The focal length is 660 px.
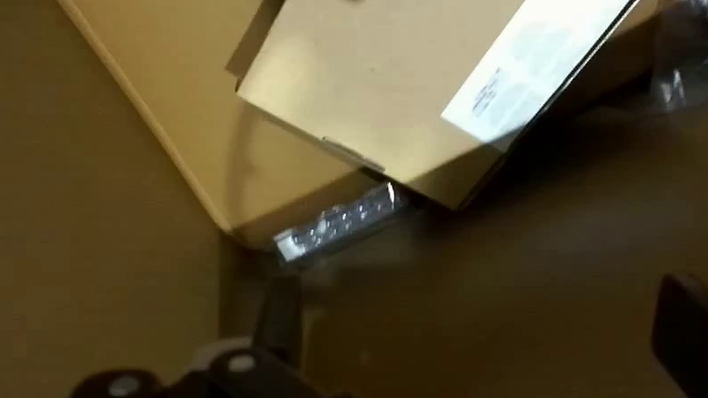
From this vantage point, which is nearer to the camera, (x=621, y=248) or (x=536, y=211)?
(x=621, y=248)

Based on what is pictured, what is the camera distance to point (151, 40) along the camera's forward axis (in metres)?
0.434

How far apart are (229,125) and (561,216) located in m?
0.226

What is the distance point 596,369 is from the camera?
303mm

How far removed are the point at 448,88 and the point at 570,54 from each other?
0.073 m

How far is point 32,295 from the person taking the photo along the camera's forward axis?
30.1cm

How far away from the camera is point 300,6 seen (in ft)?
1.254

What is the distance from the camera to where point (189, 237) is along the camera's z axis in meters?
0.456

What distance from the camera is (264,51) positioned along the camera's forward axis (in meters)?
0.389

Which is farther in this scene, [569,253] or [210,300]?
[210,300]

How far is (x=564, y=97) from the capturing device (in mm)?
441

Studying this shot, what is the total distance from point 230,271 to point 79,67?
168mm

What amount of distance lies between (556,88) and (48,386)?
0.317 meters

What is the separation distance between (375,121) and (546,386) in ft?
0.614

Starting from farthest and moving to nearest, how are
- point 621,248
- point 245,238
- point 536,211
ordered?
point 245,238 > point 536,211 > point 621,248

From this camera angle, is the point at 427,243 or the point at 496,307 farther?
the point at 427,243

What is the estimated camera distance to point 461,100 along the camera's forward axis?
40.5 cm

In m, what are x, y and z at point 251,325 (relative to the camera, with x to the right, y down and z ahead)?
(-0.071, 0.088, 0.452)

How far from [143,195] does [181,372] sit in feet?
0.404

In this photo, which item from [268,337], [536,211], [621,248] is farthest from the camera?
[536,211]

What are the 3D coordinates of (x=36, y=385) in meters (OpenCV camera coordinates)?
(-0.135, 0.079, 0.276)

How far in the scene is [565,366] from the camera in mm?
314

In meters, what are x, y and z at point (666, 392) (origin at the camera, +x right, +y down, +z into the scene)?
(0.135, 0.083, 0.278)
